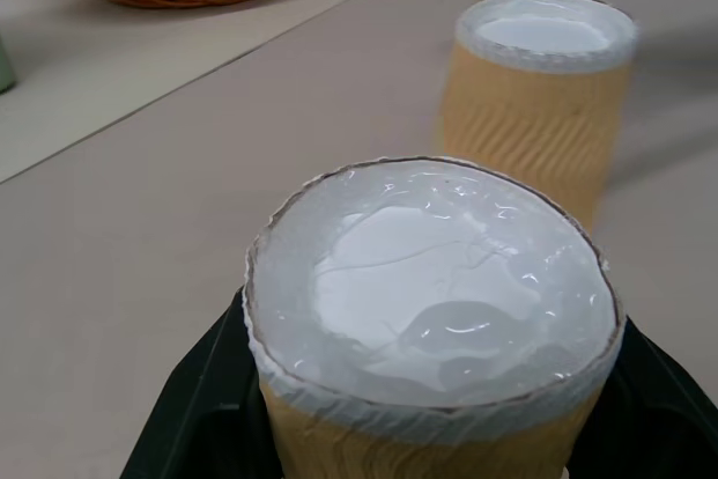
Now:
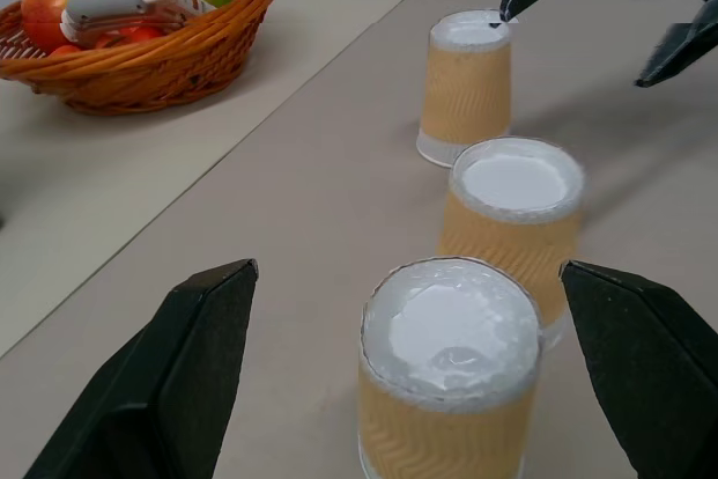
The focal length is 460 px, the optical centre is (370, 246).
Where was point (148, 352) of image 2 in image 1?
on the gripper
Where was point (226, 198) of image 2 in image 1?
[238, 87]
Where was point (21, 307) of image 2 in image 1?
[6, 155]
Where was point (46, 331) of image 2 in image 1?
[22, 179]
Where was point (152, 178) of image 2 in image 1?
[169, 63]
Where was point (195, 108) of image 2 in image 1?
[231, 9]
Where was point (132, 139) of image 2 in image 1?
[160, 28]
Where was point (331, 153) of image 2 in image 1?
[359, 59]
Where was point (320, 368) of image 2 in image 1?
hidden
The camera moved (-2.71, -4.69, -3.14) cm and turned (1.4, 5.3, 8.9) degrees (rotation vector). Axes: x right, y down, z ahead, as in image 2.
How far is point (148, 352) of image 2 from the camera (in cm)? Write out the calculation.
Match in image 1: it moves with the camera, so can't triangulate
Depth: about 6.6 cm
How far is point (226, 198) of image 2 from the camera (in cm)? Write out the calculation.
Match in image 1: (238, 87)
Lens distortion: small
With the camera's turn undone = (238, 87) rotated by (-1.4, -5.3, -8.9) degrees = (169, 120)
Disparity in y = 120 - 198 = -78 px
Pixels from centre = 120 - 246 = -126 px
Depth = (focal length * move down - pixels from centre * move ahead) / disparity = (460 * (-4.69) - (-126) * (-3.14)) / (-78) = (-2157.4 - 395.64) / (-78) = -2553.04 / (-78) = 32.7 cm
